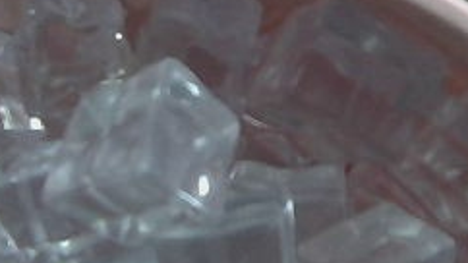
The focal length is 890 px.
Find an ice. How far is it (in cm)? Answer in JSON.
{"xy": [74, 47], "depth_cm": 16.9}
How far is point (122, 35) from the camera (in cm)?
17.1
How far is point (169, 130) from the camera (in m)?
0.144
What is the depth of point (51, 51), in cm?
16.9
